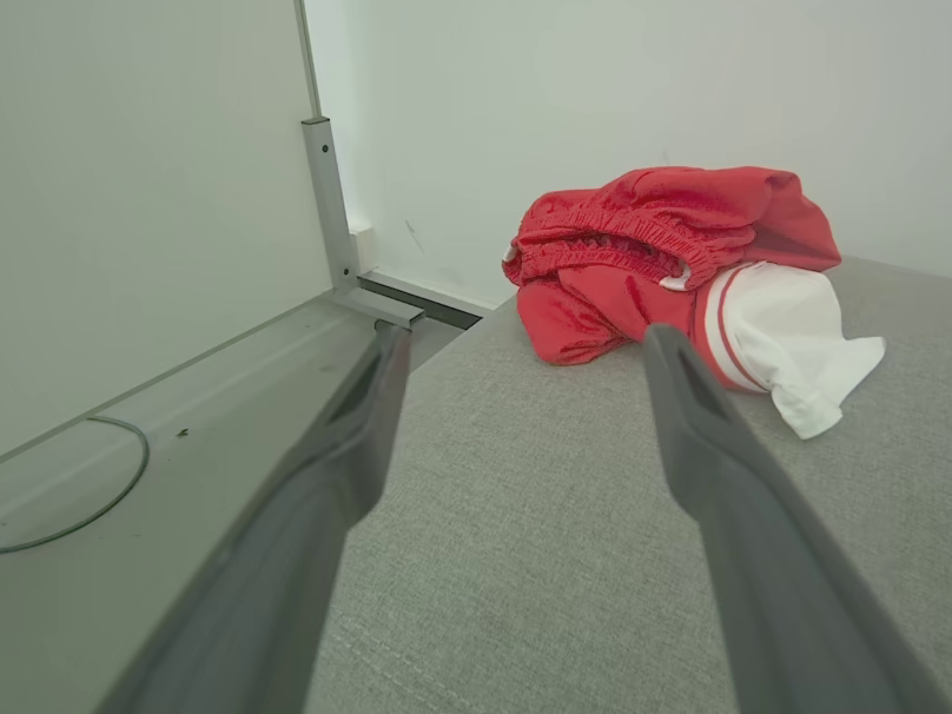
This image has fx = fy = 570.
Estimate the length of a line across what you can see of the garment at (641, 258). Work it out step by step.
Real size ≈ 22.7 cm
Endpoints: (522, 223), (840, 318)
Size in pixels = sqrt((840 - 522)^2 + (318 - 223)^2) = 332 px
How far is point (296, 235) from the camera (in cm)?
93.0
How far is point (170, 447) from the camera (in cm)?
82.0
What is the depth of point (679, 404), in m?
0.090
